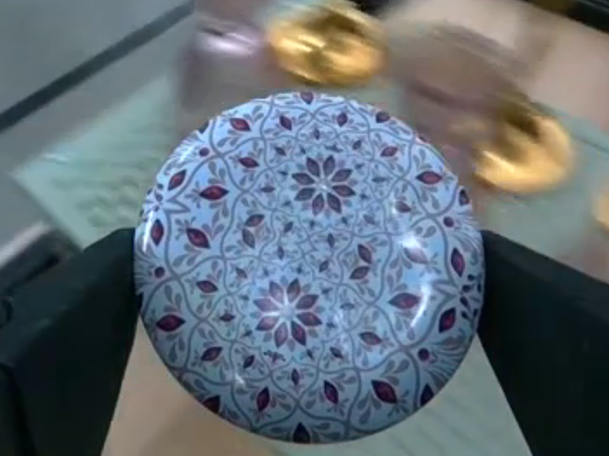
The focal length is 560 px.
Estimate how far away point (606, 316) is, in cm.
7.0
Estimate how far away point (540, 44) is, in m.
0.534
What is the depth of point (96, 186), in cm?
25.9
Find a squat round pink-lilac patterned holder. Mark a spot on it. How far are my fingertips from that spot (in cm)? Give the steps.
Where the fingertips would meet: at (306, 254), depth: about 11.0 cm
Squat round pink-lilac patterned holder: at (309, 264), depth: about 9.5 cm
Forward = object depth - fingertip depth = 9.5 - 11.0 = -1.5 cm
Right of the fingertips: about -0.1 cm
Down from the fingertips: about -0.1 cm
Straight-line distance = sqrt(forward^2 + right^2 + down^2) = sqrt((-1.5)^2 + (-0.1)^2 + (-0.1)^2) = 1.5 cm
